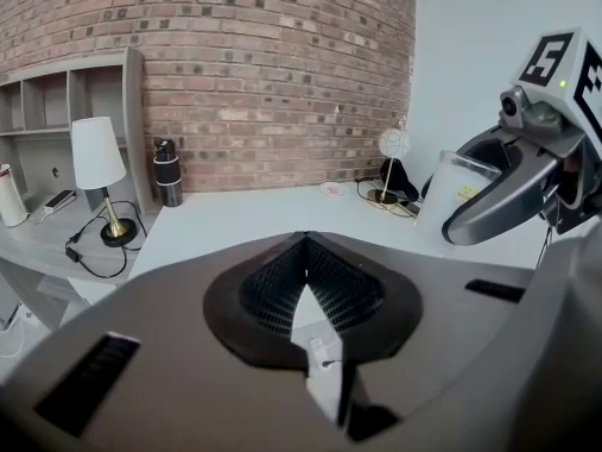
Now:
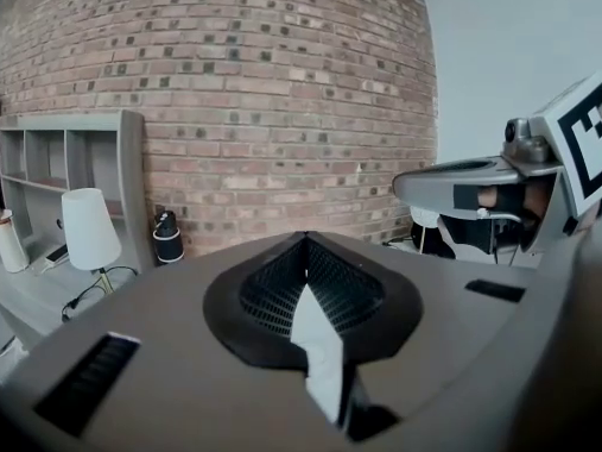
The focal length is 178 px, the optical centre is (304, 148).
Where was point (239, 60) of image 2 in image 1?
[235, 5]
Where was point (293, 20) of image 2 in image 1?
out of view
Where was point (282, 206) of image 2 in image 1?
[268, 137]
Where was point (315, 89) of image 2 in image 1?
[302, 36]
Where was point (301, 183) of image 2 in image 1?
[286, 118]
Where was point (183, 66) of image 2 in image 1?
[183, 9]
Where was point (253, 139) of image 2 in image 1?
[245, 76]
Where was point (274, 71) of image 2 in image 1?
[266, 17]
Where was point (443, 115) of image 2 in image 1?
[417, 74]
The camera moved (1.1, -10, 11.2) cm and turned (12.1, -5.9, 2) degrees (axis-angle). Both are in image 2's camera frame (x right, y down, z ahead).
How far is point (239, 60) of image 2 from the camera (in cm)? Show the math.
Same point in image 1: (235, 5)
Lens distortion: too large to triangulate
Depth by eye ≈ 58.3 cm
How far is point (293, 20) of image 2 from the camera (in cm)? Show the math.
Same point in image 1: out of view, so can't triangulate
Depth by eye ≈ 62.4 cm
